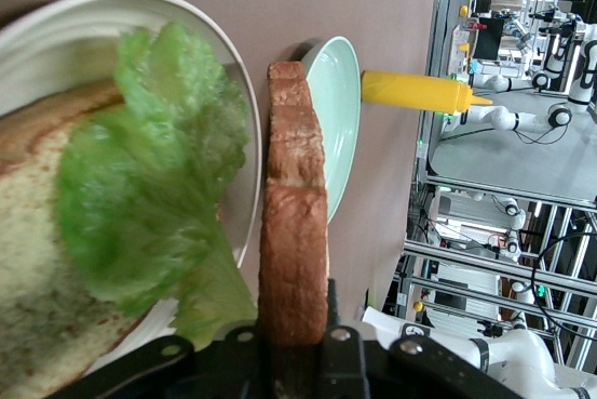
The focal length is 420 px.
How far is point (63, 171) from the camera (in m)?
0.156
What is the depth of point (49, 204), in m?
0.154
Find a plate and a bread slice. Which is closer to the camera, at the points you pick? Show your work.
Plate: at (330, 64), depth: about 45.2 cm
Bread slice: at (293, 298), depth: about 11.4 cm
Comparison: 11.4 < 45.2
Closer: bread slice
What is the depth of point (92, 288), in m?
0.161
